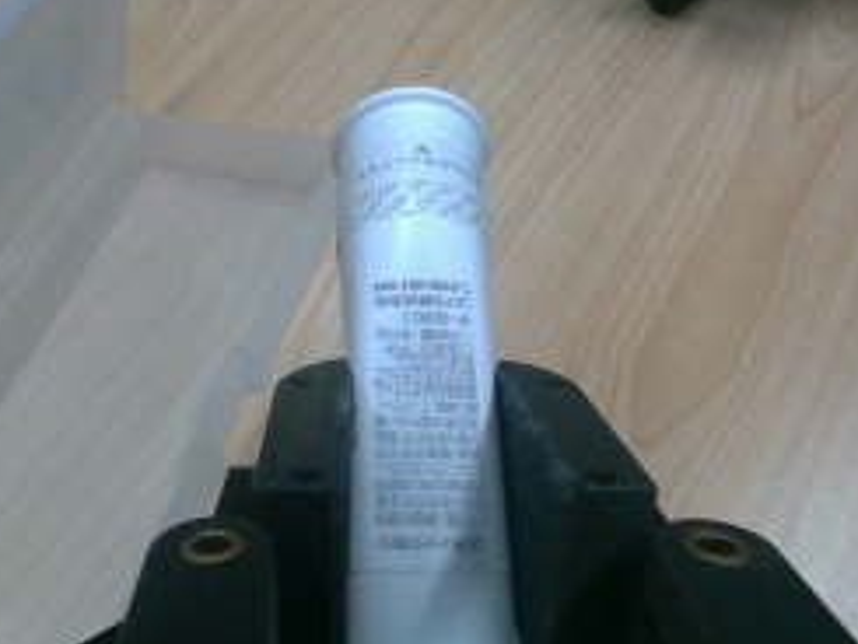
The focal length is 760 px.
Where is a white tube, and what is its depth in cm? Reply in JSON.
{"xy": [414, 316], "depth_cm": 9.9}
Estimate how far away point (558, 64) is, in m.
0.251
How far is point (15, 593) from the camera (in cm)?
17.8
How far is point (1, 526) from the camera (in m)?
0.187
